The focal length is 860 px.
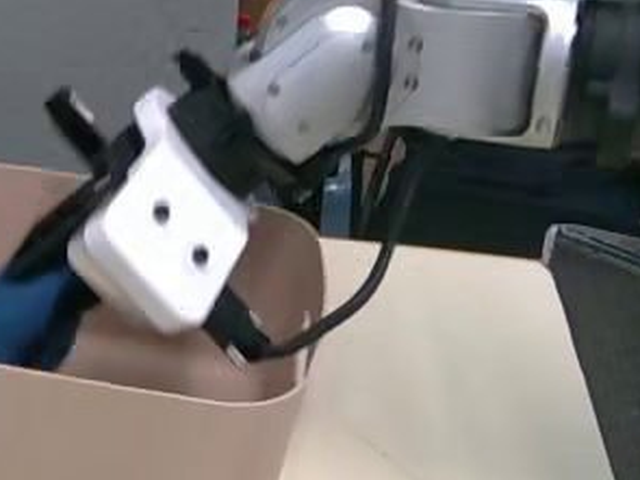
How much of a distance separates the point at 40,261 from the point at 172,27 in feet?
1.30

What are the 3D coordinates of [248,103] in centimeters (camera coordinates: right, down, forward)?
(-2.6, -4.8, 30.3)

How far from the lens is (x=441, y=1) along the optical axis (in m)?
0.31

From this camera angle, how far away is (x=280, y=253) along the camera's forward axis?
0.40 m

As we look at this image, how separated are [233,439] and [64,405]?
0.183 ft

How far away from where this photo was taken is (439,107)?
306mm

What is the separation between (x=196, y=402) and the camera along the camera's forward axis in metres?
0.27

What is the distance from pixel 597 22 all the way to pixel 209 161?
5.35 inches

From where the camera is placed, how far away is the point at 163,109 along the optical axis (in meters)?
0.30

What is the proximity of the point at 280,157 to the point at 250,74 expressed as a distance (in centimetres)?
3.2

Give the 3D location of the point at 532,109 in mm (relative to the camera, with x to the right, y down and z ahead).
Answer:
(72, -45, 307)

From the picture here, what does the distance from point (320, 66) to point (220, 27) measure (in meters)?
0.41

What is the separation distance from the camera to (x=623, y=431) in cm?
9.5

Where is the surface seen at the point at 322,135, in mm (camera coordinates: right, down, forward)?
(0, -37, 309)

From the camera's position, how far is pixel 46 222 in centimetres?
33.6

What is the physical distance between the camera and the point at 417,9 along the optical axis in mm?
296

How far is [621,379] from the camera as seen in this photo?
93mm
